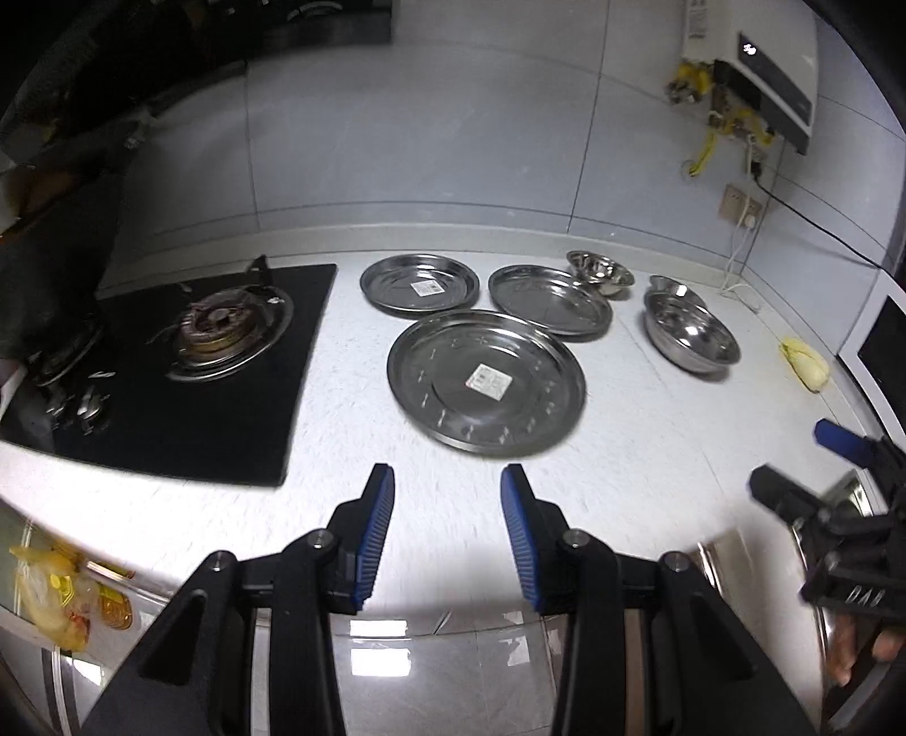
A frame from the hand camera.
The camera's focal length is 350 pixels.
[request] To centre the burner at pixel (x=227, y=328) in view, should the wrist camera pan right or left?
A. right
B. left
[reply] B.
[request] Turning the camera which way, right or left, would fail to move the burner toward the centre of the frame?
A. left
B. right
[reply] B.
